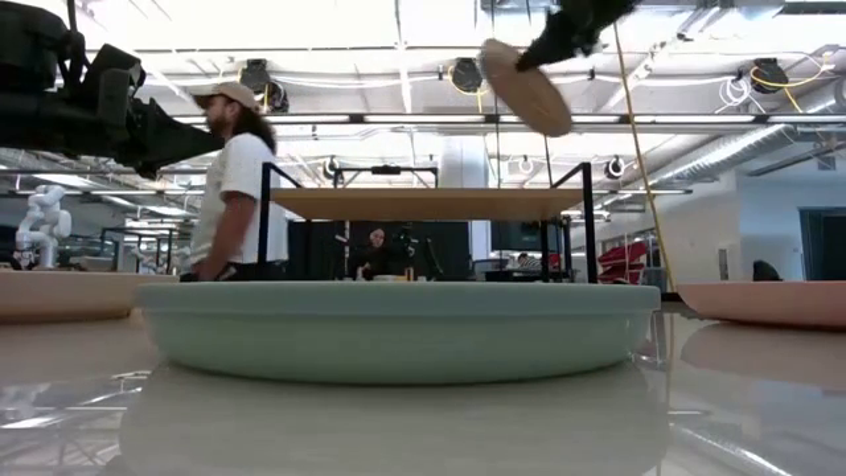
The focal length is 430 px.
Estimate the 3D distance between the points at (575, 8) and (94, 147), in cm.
49.6
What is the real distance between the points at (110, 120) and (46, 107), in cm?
9.6
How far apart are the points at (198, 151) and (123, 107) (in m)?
0.099
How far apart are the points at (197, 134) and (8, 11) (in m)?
0.182
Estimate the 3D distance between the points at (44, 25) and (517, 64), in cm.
50.1
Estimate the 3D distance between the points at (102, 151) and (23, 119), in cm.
6.2
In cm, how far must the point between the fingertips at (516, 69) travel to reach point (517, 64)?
0.8
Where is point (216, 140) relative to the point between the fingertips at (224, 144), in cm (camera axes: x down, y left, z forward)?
-0.2, 0.4, -0.9
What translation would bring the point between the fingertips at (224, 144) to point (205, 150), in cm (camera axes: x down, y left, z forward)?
0.9, 1.2, -1.6
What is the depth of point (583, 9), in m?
0.432
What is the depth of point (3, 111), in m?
0.386
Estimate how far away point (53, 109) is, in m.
0.401
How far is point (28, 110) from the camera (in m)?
0.393
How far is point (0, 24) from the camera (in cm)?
39.2
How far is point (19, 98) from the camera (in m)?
0.393
